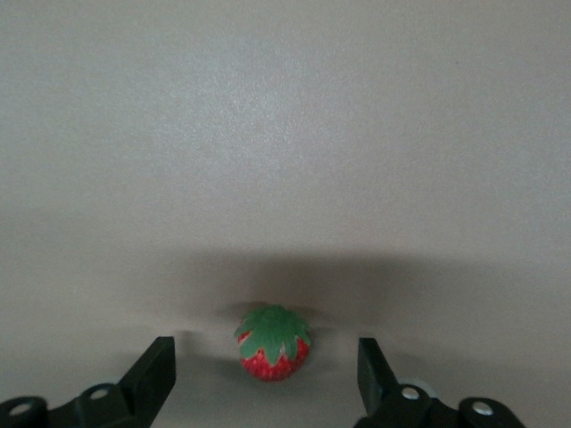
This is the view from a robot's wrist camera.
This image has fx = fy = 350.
So how far is point (170, 176) from point (170, 253) in mm? A rough figure will do.
35

how far away is point (66, 325) from the camera in this shot
(Unit: mm) A rough figure will do.
161

What depth would a depth sensor at the camera report for point (305, 153) in mm? A rough figure will do.
154

What's the distance to point (170, 176) from the camera position in mm? A rough figure will do.
156

Please compute the straight-line distance between point (473, 391) and point (308, 213). (Unit: mm) A rough figure will do.
113

Find the distance between point (308, 213) and the camera. (Unit: mm) A rough figure will do.
155

depth from camera for point (473, 391)
(Unit: mm) A rough figure will do.
158

